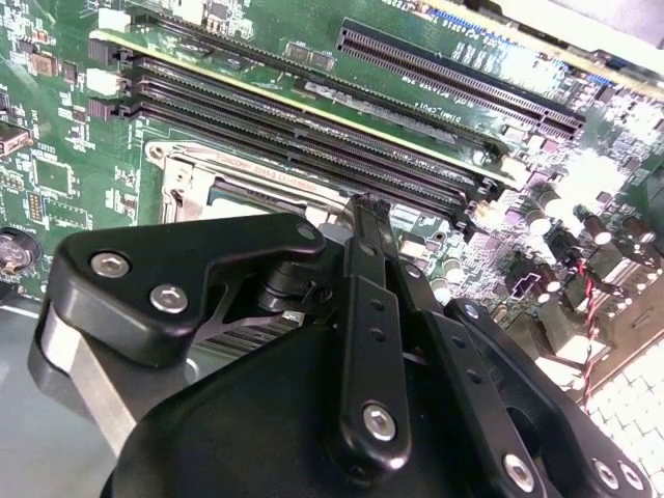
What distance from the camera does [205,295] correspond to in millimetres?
79

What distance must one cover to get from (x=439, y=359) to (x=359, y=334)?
0.065ft

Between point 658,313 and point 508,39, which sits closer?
point 508,39

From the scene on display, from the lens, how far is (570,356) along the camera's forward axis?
0.18m

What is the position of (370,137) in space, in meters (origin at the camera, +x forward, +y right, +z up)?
(0.154, 0.015, 0.041)

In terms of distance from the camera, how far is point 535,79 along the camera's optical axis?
142mm

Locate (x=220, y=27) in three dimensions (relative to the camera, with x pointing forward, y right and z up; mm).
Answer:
(141, -38, 76)

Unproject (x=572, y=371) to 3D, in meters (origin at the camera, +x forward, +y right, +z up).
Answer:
(0.183, 0.109, -0.056)

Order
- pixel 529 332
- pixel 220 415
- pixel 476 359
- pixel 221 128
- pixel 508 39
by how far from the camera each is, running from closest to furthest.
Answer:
1. pixel 220 415
2. pixel 476 359
3. pixel 508 39
4. pixel 221 128
5. pixel 529 332

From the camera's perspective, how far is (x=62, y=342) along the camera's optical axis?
0.07 metres

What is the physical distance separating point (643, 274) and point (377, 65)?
0.14 meters

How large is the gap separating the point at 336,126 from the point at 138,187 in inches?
3.68

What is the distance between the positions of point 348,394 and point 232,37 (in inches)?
5.07

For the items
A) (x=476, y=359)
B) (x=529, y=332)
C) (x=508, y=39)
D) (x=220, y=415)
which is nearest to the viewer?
(x=220, y=415)

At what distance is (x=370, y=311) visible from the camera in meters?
0.09

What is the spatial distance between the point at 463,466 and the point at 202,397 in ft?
0.15

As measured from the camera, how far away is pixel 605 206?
6.62 inches

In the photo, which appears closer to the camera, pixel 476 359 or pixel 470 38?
pixel 476 359

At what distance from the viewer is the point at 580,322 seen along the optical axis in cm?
18.0

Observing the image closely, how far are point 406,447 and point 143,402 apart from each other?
4.3 centimetres

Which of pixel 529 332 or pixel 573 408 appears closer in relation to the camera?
pixel 573 408

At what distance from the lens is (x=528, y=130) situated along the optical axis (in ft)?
0.50

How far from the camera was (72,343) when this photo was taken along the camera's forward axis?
0.07m
